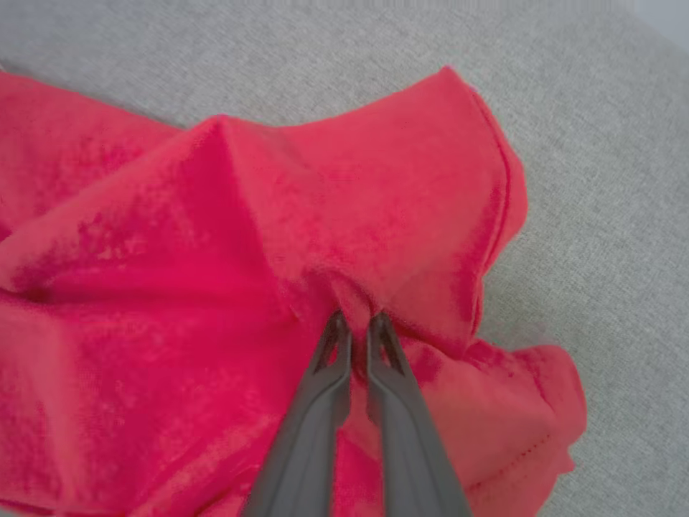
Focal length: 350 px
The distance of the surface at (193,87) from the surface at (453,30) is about 15.8 cm.
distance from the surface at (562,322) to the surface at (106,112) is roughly 25.9 cm
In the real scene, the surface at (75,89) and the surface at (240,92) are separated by 9.0 cm, point to point.
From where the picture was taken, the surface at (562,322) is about 18.3 cm away.
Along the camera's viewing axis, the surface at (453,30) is 21.3 cm out.
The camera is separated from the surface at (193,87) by 19.2 cm.
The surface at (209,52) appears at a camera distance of 19.7 cm.
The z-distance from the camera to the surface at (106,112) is 17.7 cm.
